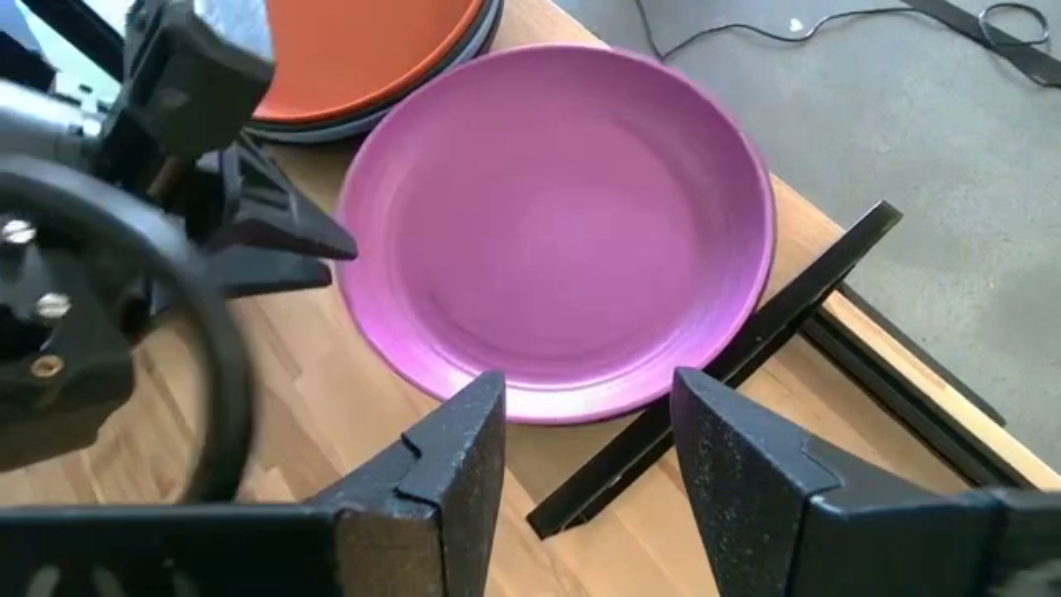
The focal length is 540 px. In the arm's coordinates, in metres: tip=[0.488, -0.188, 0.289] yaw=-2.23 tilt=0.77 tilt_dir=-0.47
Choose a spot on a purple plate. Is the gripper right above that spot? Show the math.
Purple plate: pixel (557, 204)
Going straight down, the gripper lands at: (618, 455)
Error right in the image ≈ -0.023 m
Error up in the image ≈ 0.118 m
Image right, in the arm's axes = (cos(yaw), sin(yaw)) = (cos(-2.23), sin(-2.23)) = (-0.612, -0.790)
Image up, in the arm's axes = (-sin(yaw), cos(yaw)) = (0.790, -0.612)
Move = error right × image right + error up × image up = -0.023 × (-0.612, -0.790) + 0.118 × (0.790, -0.612) = (0.107, -0.054) m
Target = tip + move = (0.488, -0.188) + (0.107, -0.054) = (0.595, -0.242) m
Length of the move = √(0.107² + (-0.054)²) = 0.120 m
Lined up (within 0.02 m)? 0.120 ≥ 0.02, so no
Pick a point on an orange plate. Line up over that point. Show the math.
Orange plate: pixel (358, 47)
Going straight down, the gripper lands at: (618, 455)
Error right in the image ≈ -0.134 m
Error up in the image ≈ 0.227 m
Image right, in the arm's axes = (cos(yaw), sin(yaw)) = (cos(-2.23), sin(-2.23)) = (-0.612, -0.790)
Image up, in the arm's axes = (-sin(yaw), cos(yaw)) = (0.790, -0.612)
Move = error right × image right + error up × image up = -0.134 × (-0.612, -0.790) + 0.227 × (0.790, -0.612) = (0.261, -0.033) m
Target = tip + move = (0.488, -0.188) + (0.261, -0.033) = (0.749, -0.221) m
Length of the move = √(0.261² + (-0.033)²) = 0.263 m
Already lined up (within 0.02 m)? 0.263 ≥ 0.02, so no
